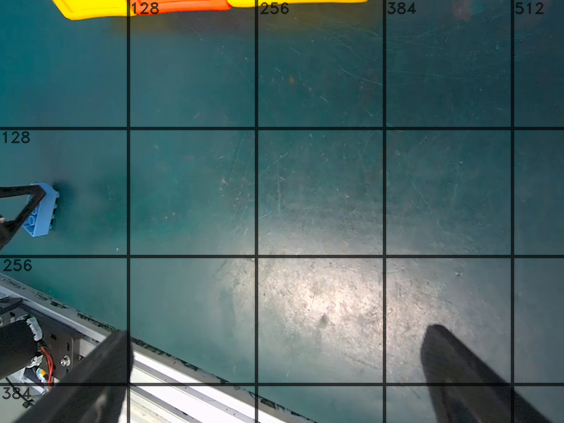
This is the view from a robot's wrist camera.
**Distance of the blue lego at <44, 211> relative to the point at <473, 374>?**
494 mm

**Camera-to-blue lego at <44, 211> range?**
401 mm

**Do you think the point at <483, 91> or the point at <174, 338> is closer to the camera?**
The point at <483, 91>

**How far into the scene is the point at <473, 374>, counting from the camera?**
80 mm

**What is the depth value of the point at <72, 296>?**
416 mm

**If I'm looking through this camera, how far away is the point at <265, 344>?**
302 mm

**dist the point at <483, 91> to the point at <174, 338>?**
360 mm

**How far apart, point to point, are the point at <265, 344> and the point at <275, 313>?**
32 mm

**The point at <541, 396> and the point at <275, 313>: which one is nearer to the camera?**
The point at <541, 396>

